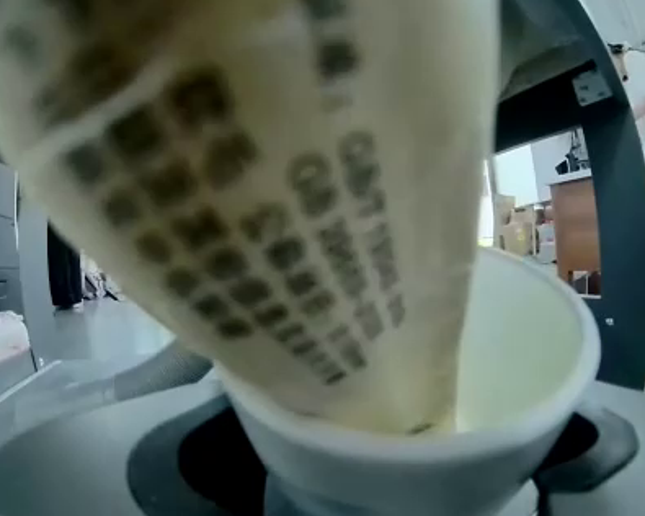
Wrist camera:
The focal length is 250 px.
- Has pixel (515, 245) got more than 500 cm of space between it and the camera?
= no
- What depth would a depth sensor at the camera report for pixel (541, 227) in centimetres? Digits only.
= 234.7
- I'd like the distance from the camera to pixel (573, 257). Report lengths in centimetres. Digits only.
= 60.9
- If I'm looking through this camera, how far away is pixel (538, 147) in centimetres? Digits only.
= 248.2
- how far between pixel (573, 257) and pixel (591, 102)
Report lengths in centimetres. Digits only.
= 80.9
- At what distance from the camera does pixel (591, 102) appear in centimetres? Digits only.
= 14.1
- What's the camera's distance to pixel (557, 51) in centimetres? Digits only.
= 14.9
